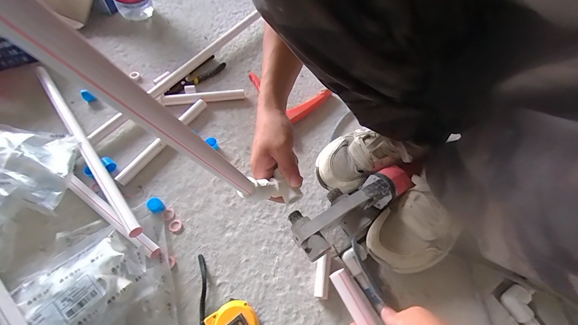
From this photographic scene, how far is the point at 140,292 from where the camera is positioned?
401 mm

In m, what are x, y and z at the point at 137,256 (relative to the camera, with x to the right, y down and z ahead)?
(-0.219, 0.135, 0.400)

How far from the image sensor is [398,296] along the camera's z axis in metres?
0.448

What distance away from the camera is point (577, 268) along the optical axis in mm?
120

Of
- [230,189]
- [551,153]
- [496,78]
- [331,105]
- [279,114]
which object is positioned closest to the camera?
[551,153]

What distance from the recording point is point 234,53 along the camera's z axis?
2.348 ft

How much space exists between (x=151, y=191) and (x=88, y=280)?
0.168 meters

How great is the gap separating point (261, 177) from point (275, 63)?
0.572 feet

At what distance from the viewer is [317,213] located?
19.79 inches

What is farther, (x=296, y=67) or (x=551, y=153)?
(x=296, y=67)

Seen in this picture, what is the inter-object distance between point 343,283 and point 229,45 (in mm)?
632

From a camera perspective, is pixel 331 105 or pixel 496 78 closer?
pixel 496 78

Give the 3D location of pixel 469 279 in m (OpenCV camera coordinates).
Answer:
(0.304, 0.197, 0.466)

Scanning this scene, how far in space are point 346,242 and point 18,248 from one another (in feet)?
1.732

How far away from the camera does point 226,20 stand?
2.563ft

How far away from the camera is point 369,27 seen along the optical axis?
0.760 ft

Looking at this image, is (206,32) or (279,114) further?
(206,32)

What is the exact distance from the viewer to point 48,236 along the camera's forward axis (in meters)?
0.455

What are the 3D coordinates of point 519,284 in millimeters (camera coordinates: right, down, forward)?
(389, 205, 466)

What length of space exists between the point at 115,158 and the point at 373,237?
48.9 centimetres

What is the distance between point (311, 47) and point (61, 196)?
1.486 feet

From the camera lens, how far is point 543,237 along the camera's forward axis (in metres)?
0.136

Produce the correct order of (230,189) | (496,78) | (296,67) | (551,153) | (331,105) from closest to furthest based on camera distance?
(551,153) → (496,78) → (296,67) → (230,189) → (331,105)
